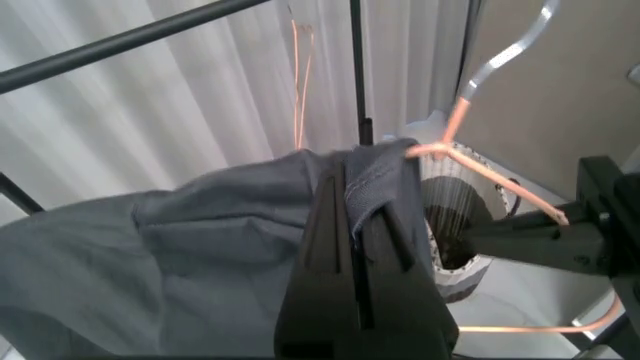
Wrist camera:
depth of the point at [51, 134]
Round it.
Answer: Roughly 104 cm.
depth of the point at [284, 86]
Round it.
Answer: Roughly 135 cm.
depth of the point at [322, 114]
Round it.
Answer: Roughly 156 cm.
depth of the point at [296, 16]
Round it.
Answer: Roughly 122 cm.
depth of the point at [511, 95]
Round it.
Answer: Roughly 149 cm.
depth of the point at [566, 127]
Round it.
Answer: Roughly 134 cm.
